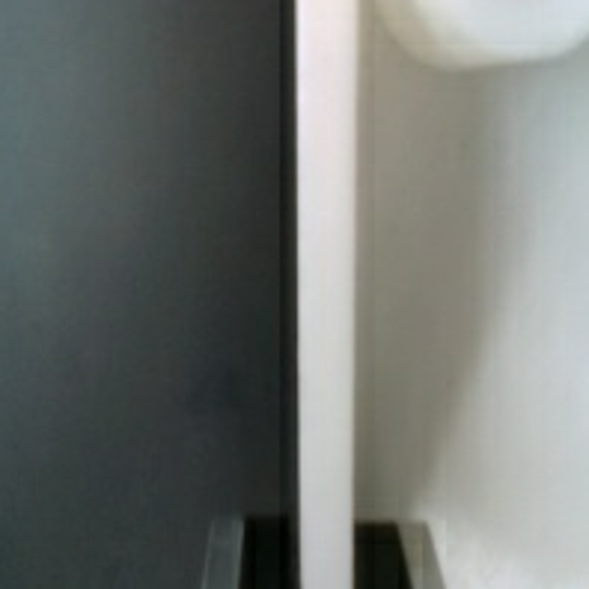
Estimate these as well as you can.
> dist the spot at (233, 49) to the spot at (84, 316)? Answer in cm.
Just about 5.4 cm.
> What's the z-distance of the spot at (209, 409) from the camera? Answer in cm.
The camera is 11.7 cm from the spot at (209, 409).
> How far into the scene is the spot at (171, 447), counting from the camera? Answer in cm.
Approximately 11.9 cm.
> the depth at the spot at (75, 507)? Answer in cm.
I'd estimate 12.5 cm.
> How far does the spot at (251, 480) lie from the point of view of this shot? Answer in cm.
The spot at (251, 480) sits about 11.8 cm away.
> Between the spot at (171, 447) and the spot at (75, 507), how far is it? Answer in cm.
~3.0 cm
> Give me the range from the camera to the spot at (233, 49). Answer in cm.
I'd say 10.6 cm.
